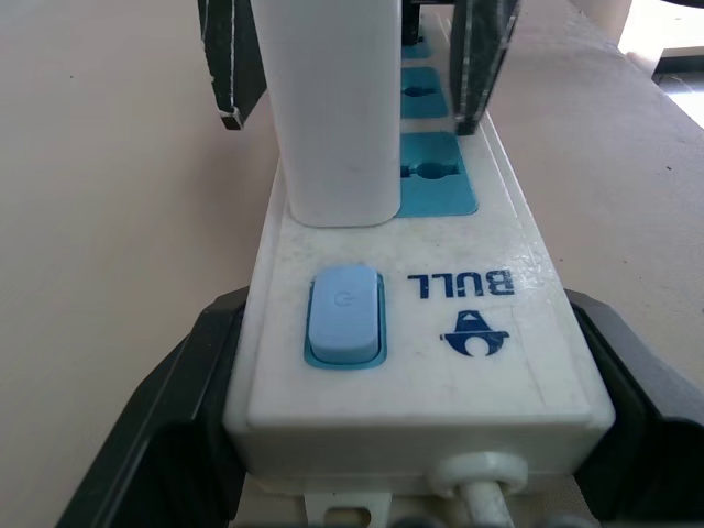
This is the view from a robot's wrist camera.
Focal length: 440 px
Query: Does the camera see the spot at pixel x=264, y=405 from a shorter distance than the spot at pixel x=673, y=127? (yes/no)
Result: yes
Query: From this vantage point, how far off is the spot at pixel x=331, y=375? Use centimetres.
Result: It's roughly 6.4 centimeters from the lens.
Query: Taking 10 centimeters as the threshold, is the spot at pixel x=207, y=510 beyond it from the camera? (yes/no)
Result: no
